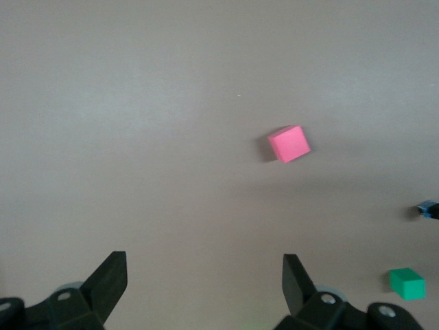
Identify whether the red cube @ [290, 145] is left or right of the gripper in the image. Tell me briefly. The answer is right.
Depth estimate for the red cube @ [290, 145], please. Tell me briefly. I'd say 0.55m.
To aim straight at the red cube @ [290, 145], how far up or down in the end effector's frame should the gripper travel? Tell me briefly. Roughly 0.08m up.
